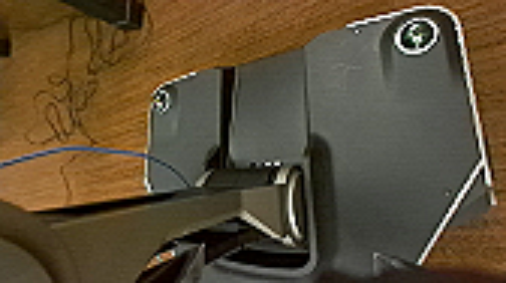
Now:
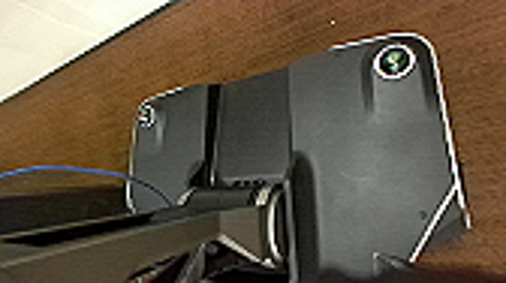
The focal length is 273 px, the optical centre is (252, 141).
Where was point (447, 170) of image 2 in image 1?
[474, 148]
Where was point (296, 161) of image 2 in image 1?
[314, 142]
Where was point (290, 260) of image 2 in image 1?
[310, 238]
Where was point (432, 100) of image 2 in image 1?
[457, 76]
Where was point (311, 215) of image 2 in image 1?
[330, 195]
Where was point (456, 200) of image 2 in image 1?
[482, 178]
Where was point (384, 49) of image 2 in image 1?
[405, 23]
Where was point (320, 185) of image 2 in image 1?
[339, 165]
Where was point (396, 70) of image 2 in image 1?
[418, 45]
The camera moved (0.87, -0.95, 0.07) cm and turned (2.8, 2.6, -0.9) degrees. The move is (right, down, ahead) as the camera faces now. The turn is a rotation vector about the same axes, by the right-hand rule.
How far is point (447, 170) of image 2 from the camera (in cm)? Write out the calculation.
Same point in image 1: (474, 148)
Lens distortion: small
With the camera's turn undone = (474, 148) rotated by (-2.8, -2.6, 0.9) degrees = (454, 164)
Shift in x = 454 - 447 = 7 px, too small to triangulate
Estimated depth ≈ 37.5 cm
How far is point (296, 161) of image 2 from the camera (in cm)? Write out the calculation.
Same point in image 1: (314, 142)
Lens distortion: small
With the camera's turn undone = (314, 142) rotated by (-2.8, -2.6, 0.9) degrees = (301, 156)
Shift in x = 301 - 296 = 5 px, too small to triangulate
Estimated depth ≈ 46.5 cm
